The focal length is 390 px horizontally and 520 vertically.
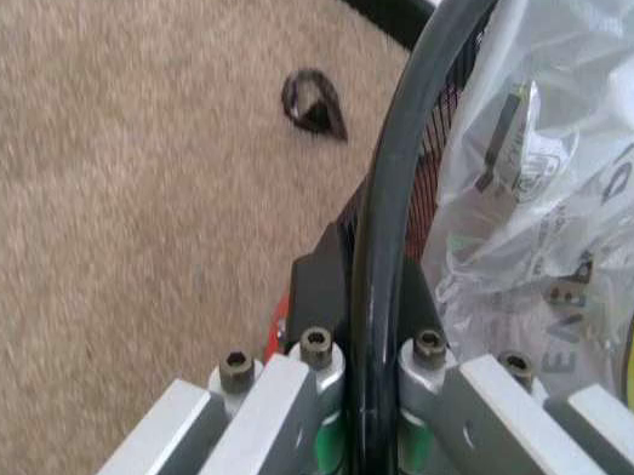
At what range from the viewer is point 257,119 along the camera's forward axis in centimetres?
35.7

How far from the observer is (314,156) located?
377mm

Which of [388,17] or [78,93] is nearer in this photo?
[78,93]

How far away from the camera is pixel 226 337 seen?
323 mm

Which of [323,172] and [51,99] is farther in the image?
[323,172]

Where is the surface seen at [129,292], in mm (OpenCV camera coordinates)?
(-144, 32, 298)

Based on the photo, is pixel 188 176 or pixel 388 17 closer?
pixel 188 176

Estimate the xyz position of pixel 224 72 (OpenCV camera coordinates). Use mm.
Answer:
(-81, -110, 349)

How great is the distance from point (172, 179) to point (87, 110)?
0.073 m

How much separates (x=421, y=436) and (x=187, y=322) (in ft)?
0.838

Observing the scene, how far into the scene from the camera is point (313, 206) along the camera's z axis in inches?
14.60

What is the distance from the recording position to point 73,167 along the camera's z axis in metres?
0.294

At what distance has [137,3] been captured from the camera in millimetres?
326

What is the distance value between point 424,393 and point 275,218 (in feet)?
0.898

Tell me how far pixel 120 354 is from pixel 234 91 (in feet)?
0.620

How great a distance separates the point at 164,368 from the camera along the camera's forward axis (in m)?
0.302

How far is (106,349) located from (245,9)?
0.251 metres

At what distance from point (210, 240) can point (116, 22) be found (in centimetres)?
15.2

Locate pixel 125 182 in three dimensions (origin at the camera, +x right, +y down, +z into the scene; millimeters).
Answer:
(-150, -32, 306)

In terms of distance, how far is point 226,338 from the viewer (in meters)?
0.323

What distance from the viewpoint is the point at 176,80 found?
13.03 inches
